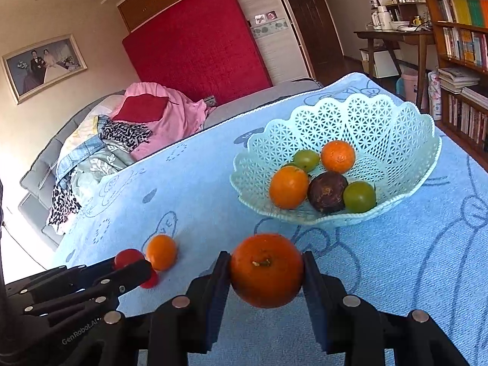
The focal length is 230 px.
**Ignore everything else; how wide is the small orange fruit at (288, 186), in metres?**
0.035 metres

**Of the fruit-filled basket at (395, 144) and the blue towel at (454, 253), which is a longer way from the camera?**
The fruit-filled basket

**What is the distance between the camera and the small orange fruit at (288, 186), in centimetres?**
21.5 centimetres

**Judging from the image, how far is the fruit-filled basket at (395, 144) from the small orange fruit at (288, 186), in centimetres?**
14.0 centimetres

